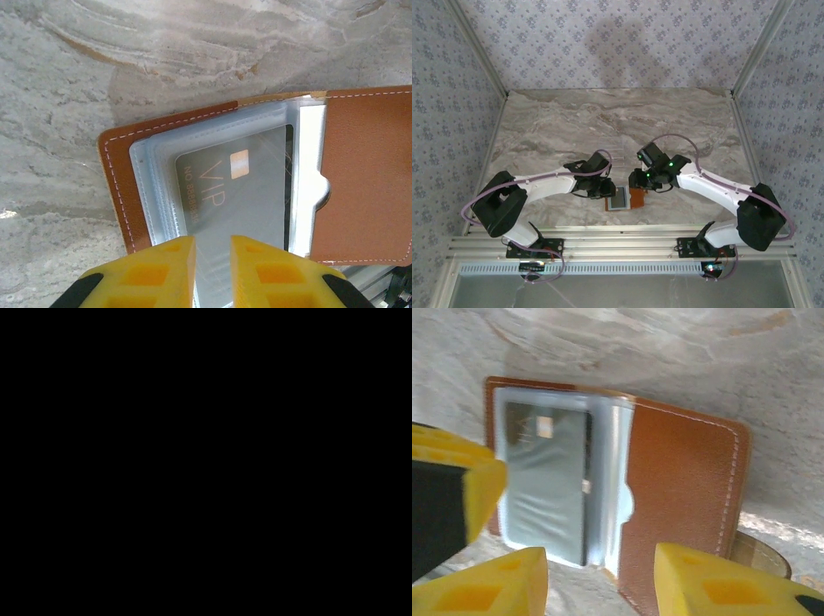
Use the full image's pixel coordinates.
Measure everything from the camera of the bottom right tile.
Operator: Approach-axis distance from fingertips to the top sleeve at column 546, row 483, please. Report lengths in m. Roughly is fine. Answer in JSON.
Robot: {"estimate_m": 0.09}
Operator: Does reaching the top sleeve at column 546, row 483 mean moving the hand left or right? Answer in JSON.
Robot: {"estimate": "left"}
